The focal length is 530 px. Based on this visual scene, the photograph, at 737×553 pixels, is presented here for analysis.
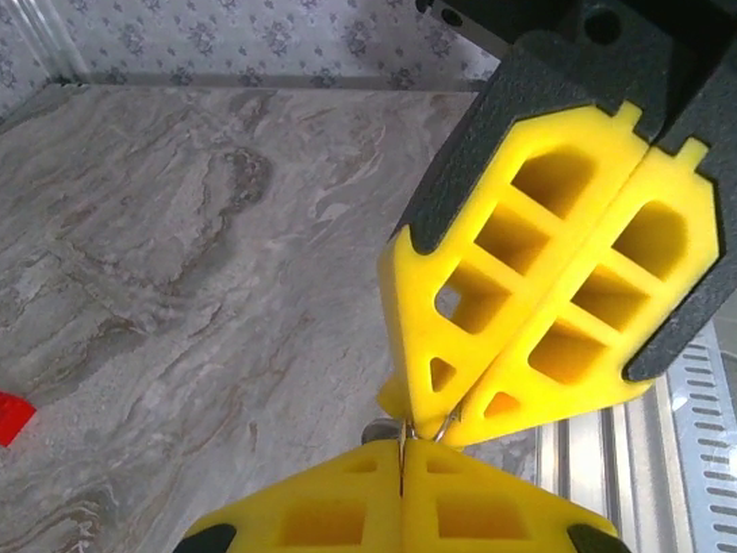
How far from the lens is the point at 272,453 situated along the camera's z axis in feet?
1.216

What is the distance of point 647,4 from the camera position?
8.0cm

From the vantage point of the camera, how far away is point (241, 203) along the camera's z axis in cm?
55.6

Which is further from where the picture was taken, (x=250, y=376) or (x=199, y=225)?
(x=199, y=225)

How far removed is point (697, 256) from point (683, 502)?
0.307 m

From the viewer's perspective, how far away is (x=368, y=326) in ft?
1.420

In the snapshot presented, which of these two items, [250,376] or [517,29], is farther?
[250,376]

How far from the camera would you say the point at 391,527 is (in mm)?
64

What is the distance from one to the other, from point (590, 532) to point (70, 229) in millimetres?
607

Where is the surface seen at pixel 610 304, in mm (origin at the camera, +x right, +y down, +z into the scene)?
(42, 5, 89)

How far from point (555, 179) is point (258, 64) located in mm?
779

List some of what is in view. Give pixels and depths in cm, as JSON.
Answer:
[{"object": "grey marbled bench", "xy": [157, 258], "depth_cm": 51.5}]

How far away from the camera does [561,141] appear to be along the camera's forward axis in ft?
0.260

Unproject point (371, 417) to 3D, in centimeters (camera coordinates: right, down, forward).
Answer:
(0.2, 10.0, 38.0)

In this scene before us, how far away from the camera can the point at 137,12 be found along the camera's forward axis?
76.6 centimetres

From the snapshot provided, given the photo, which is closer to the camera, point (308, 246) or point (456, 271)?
point (456, 271)

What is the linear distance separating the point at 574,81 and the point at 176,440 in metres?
0.381

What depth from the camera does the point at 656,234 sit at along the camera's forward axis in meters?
0.086
